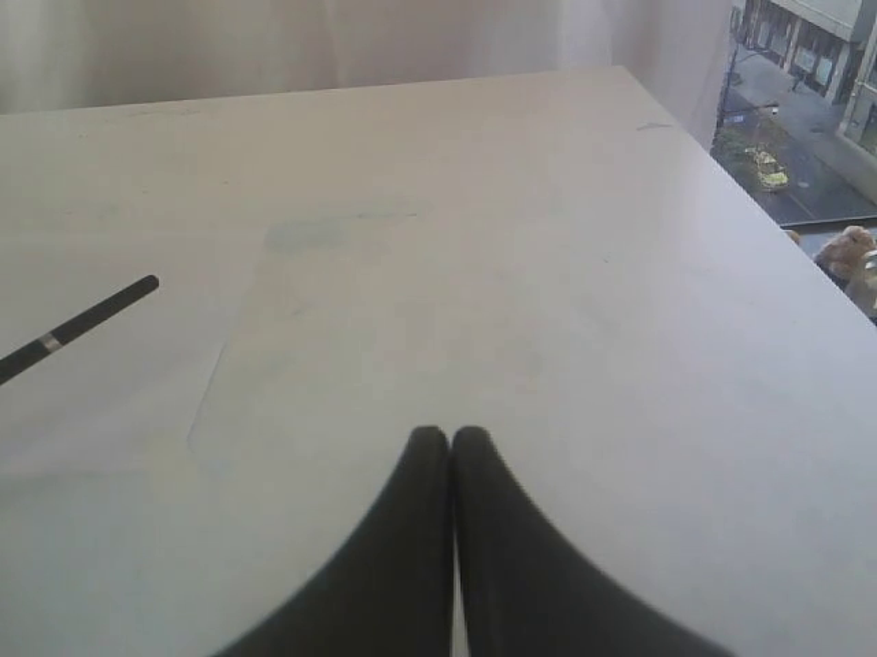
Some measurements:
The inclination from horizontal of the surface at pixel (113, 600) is 0 deg.
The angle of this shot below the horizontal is 40 deg.
